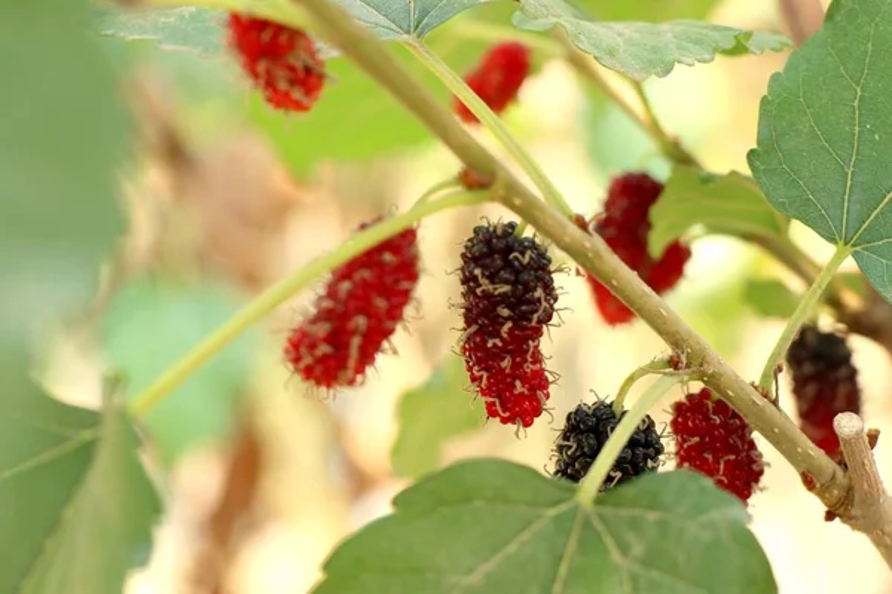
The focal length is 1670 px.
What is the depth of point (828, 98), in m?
0.224
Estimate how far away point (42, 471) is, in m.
0.204
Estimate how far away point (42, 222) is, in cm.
14.8
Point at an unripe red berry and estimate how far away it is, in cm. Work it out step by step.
Pixel: (356, 314)
Opposite edges: (306, 380), (415, 230)
Apparent size = √((415 − 306)² + (380 − 230)²) = 185 px
Physical size ≈ 2.5 cm
Depth = focal length × physical size / apparent size = 1670 × 2.5 / 185 = 22.6 cm
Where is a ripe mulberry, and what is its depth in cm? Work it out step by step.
Pixel: (507, 321)
Opposite edges: (500, 223), (513, 423)
Apparent size = √((513 − 500)² + (423 − 223)²) = 200 px
Physical size ≈ 2.6 cm
Depth = focal length × physical size / apparent size = 1670 × 2.6 / 200 = 21.7 cm
